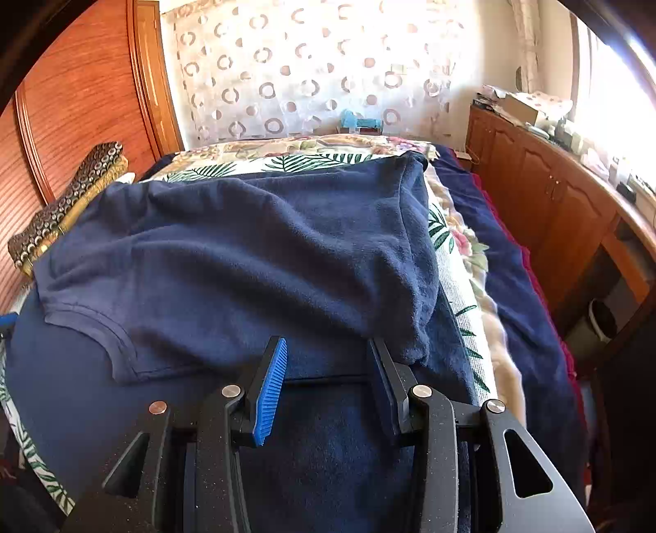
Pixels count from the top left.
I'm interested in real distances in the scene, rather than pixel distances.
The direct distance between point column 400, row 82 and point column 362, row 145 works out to 35 in.
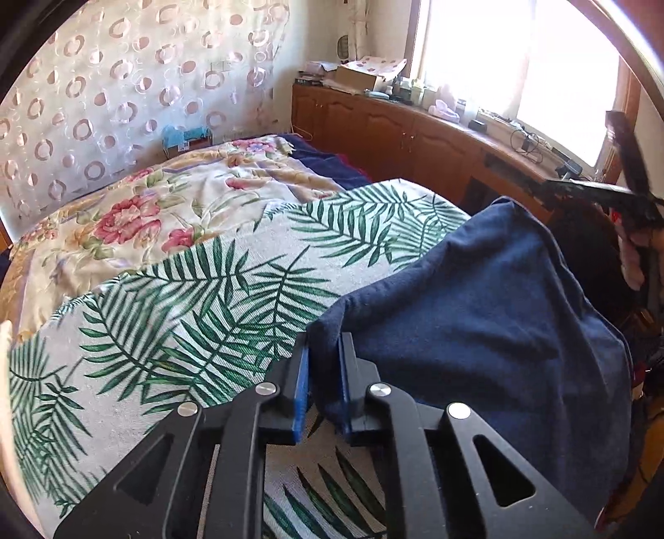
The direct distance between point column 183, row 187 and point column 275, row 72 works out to 54 in.
